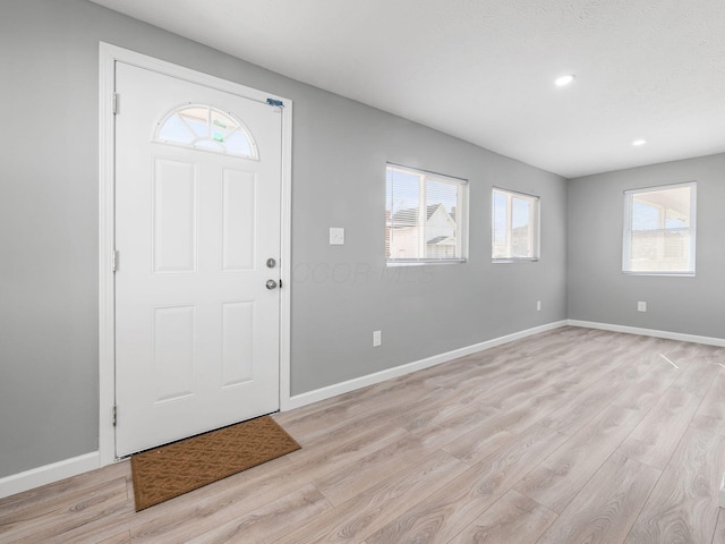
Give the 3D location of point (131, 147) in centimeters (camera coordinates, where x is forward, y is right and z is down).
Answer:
(186, -131, -70)

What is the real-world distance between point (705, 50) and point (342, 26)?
7.56 ft

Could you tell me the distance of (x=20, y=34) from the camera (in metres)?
1.58

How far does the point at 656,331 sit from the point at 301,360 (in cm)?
519

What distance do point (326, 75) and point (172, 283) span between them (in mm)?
1822

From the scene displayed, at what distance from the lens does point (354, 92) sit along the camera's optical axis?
267cm

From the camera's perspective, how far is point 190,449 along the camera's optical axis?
6.43 ft

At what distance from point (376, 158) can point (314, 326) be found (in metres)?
1.60

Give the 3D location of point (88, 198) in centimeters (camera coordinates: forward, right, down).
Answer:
(175, -146, -39)

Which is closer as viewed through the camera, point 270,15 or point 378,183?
point 270,15

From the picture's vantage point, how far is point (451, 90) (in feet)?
8.69

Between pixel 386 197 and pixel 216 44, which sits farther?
pixel 386 197

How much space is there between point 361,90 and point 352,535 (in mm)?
2854

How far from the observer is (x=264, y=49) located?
2135mm

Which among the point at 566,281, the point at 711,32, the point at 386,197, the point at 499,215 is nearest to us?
the point at 711,32

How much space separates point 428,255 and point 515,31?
79.2 inches

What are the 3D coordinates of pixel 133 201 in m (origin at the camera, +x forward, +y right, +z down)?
(1.88, -1.31, -0.41)

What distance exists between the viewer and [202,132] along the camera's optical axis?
6.88 ft

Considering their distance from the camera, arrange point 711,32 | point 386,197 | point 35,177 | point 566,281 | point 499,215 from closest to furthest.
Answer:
point 35,177, point 711,32, point 386,197, point 499,215, point 566,281

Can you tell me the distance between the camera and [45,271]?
65.2 inches

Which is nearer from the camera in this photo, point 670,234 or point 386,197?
point 386,197

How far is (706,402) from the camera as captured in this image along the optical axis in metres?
2.58

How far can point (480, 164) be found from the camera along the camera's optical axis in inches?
157
